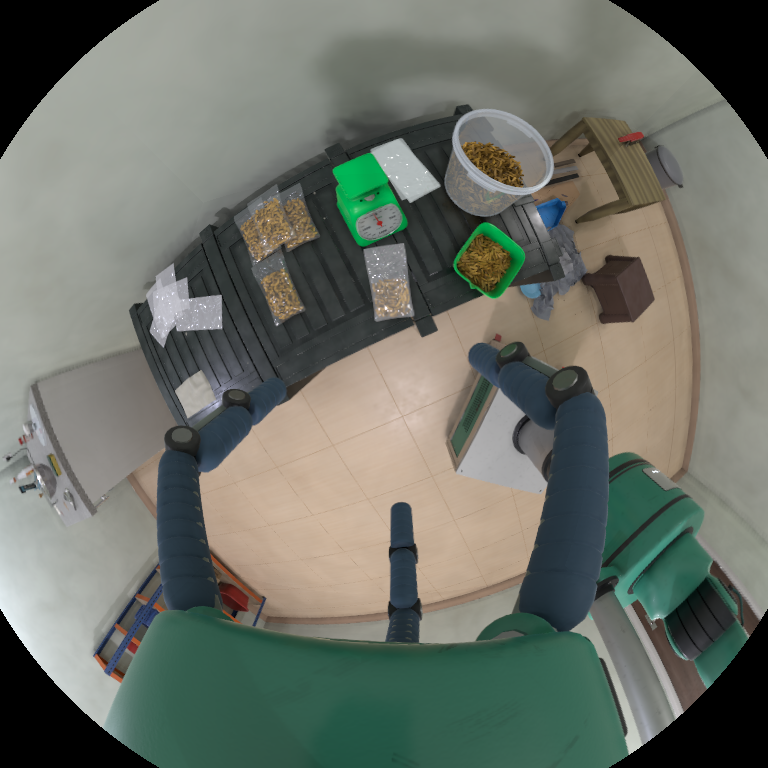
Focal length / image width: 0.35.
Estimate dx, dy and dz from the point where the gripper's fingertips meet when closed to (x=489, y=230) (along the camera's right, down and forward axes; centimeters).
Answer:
(22.2, -35.0, 30.7)

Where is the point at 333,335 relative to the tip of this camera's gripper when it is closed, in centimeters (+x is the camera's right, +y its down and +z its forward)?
(-11.3, -13.4, 41.9)

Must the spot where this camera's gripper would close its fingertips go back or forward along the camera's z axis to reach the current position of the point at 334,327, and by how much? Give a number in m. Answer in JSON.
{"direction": "forward", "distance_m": 0.414}

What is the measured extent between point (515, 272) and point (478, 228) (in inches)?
4.70

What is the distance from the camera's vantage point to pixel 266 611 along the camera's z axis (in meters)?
2.07

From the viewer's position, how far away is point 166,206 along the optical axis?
42.2 cm

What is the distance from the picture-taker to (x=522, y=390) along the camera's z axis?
8.3cm

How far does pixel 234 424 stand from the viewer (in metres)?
0.10

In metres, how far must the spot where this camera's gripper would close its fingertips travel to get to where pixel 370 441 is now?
1.21

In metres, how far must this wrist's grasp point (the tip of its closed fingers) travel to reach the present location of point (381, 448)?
1.23

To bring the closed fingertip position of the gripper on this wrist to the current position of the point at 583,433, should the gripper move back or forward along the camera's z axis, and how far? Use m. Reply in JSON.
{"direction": "back", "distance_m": 0.114}

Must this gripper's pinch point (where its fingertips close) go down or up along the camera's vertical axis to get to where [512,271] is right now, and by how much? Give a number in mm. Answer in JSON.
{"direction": "up", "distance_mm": 265}

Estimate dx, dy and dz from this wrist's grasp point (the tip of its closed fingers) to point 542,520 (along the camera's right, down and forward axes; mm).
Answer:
(33, 3, -120)

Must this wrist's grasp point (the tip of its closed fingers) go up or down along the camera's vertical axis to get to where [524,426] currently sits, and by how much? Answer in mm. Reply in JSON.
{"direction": "down", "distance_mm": 136}

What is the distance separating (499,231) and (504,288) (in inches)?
4.87

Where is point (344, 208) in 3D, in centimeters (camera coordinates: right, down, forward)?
(-7.7, -34.0, 43.9)

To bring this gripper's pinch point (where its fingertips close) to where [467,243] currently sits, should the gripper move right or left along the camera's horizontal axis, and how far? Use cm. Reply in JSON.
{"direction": "right", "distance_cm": 16.8}

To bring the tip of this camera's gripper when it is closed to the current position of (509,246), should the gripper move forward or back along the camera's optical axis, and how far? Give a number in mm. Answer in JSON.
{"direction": "forward", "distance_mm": 314}

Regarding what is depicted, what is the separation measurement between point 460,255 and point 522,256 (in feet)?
0.45

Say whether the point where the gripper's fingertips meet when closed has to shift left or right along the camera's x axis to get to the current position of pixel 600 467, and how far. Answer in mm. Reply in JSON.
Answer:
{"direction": "right", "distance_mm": 47}
